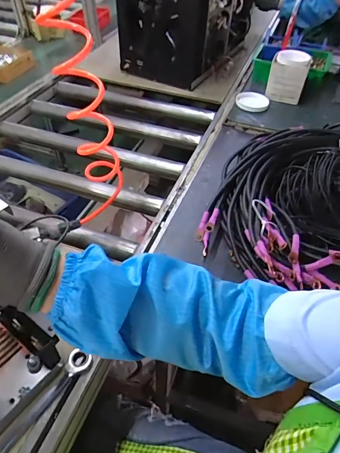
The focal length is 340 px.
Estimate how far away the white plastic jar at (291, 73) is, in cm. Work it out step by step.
Edges: (295, 50), (278, 102)
Real size ≈ 16.7 cm
Apparent size = √((295 − 278)² + (102 − 50)²) = 55 px
Depth = focal length × real size / apparent size = 340 × 16.7 / 55 = 103.2 cm
